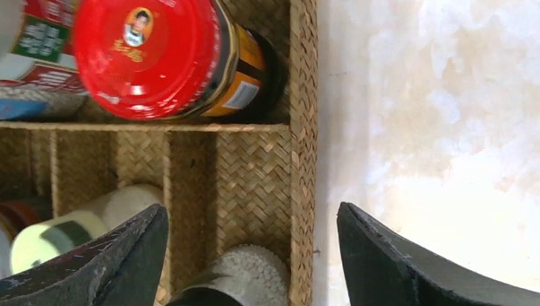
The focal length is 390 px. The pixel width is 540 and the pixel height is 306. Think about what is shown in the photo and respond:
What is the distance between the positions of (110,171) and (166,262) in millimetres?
110

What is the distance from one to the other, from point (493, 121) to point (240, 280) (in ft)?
0.625

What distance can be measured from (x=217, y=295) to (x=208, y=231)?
104 mm

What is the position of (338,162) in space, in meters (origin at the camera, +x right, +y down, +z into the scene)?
(0.049, 0.007, 0.277)

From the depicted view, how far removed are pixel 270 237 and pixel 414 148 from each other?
12.0cm

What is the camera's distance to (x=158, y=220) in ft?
0.431

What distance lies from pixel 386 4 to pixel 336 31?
3.7 cm

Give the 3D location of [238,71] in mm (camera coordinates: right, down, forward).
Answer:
(-16, -40, 190)

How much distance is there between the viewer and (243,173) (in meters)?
0.293

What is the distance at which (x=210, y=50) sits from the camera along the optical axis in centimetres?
15.6

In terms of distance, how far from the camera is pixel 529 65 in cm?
24.6

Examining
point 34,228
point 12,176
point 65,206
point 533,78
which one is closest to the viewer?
point 34,228

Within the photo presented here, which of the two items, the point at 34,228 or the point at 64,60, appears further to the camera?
the point at 34,228

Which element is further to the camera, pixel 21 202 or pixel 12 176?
pixel 12 176

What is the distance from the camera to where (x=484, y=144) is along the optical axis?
0.254 meters

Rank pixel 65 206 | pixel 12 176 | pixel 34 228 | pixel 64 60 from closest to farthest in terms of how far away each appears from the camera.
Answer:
pixel 64 60, pixel 34 228, pixel 65 206, pixel 12 176

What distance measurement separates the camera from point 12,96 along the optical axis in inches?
9.64

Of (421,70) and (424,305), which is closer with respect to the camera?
(424,305)

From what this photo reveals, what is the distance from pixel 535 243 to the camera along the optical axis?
0.251 meters

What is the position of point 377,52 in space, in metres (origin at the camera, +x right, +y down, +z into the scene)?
(0.073, -0.069, 0.267)

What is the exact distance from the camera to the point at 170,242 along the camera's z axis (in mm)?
244

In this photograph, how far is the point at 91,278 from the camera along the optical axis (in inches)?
3.17

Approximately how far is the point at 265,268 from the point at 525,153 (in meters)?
0.184
